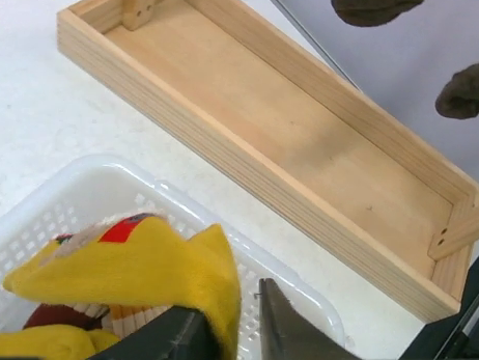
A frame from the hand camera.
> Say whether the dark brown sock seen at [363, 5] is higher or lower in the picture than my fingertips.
higher
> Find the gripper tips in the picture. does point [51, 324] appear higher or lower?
lower
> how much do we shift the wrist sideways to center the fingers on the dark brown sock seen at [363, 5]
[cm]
8.0 right
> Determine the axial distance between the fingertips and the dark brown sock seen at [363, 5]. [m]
0.228
